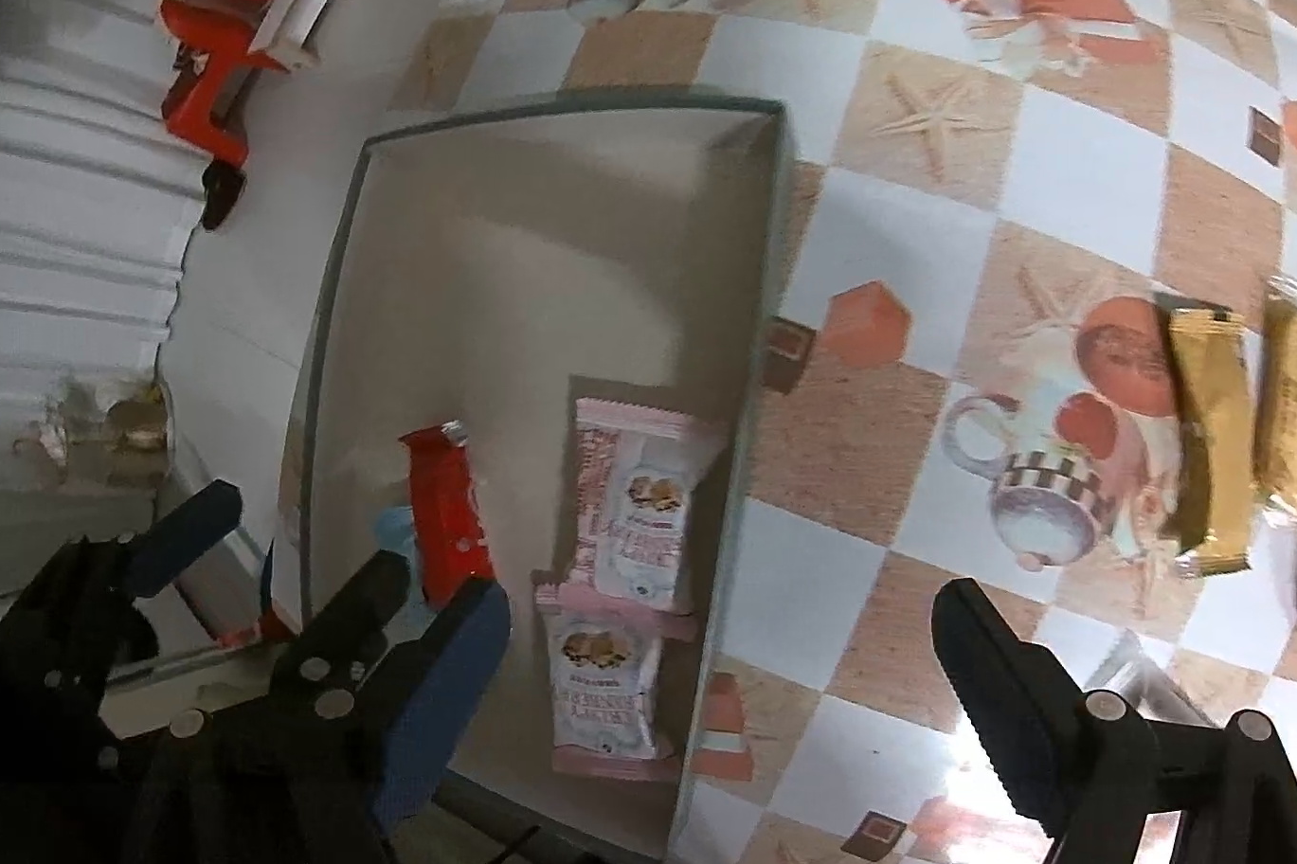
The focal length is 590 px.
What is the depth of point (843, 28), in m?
0.202
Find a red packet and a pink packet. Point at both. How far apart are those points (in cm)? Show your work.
Red packet: pixel (453, 543), depth: about 22.3 cm
Pink packet: pixel (642, 461), depth: about 20.5 cm
Difference in the image plane: about 9.1 cm
Depth difference = 22.3 - 20.5 = 1.8 cm
Straight-line distance = sqrt(difference in the image plane^2 + depth difference^2) = sqrt(9.1^2 + 1.8^2) = 9.3 cm
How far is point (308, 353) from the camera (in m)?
0.284
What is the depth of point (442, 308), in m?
0.250
